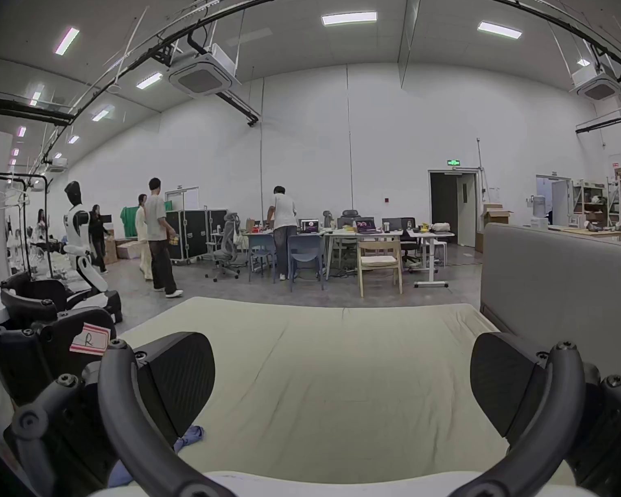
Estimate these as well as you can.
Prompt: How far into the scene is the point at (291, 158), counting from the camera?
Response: 6.02 meters.

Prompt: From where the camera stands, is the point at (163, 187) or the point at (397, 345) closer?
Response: The point at (397, 345).

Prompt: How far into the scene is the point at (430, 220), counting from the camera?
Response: 5.41 meters.

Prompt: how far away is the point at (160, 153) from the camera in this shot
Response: 7.16 meters.

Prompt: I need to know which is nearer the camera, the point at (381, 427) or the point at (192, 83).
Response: The point at (381, 427).

